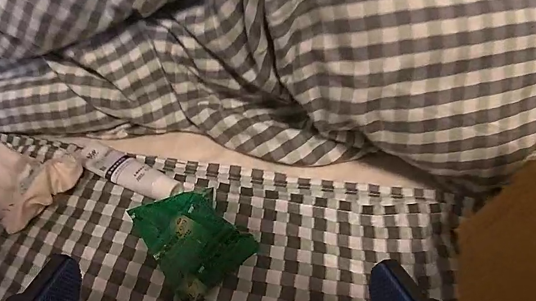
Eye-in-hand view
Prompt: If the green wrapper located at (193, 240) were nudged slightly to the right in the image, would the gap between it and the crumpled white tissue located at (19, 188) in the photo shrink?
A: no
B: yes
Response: A

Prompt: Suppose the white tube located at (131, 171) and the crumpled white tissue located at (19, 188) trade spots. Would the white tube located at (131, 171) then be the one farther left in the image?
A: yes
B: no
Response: A

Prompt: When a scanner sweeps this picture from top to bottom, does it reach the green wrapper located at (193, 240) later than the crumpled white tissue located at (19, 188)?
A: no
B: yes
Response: B

